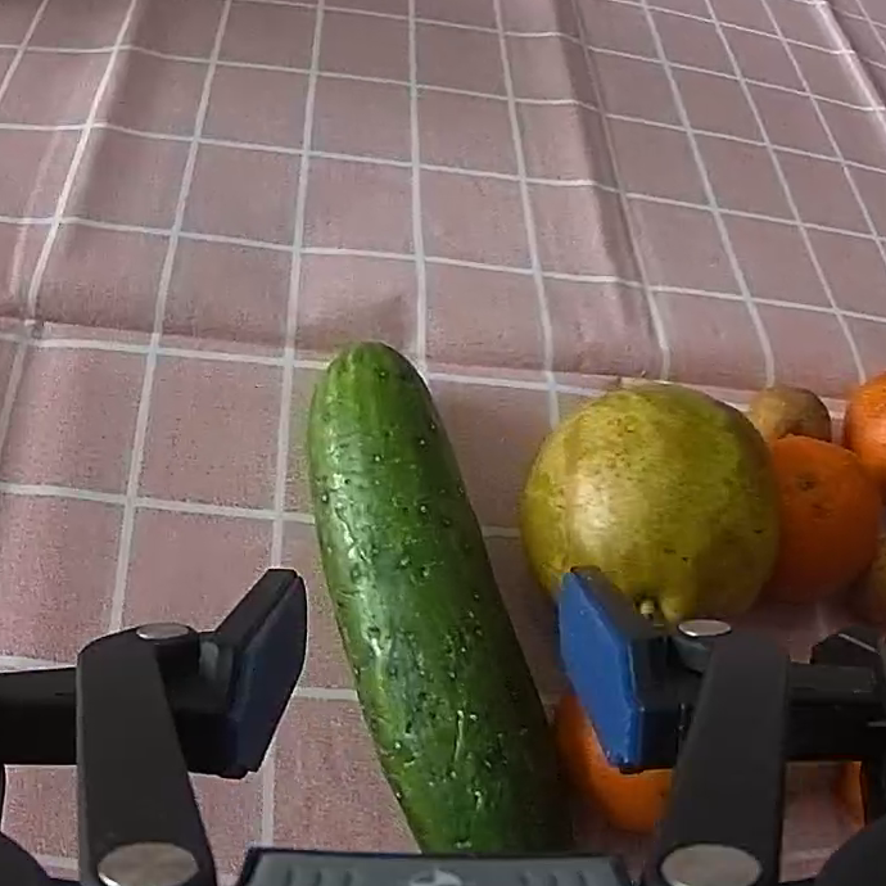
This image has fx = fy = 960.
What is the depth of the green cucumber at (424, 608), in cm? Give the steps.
Actual size ≈ 3.7 cm
Edge pixels: (341, 638), (496, 583)
Size in the image = √((496 - 341)² + (638 - 583)²) = 164 px
Depth = focal length · actual size / size in the image = 960 · 3.7 / 164 = 21.7 cm
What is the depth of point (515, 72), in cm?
37.9
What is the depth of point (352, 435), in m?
0.23
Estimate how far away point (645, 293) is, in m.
0.32
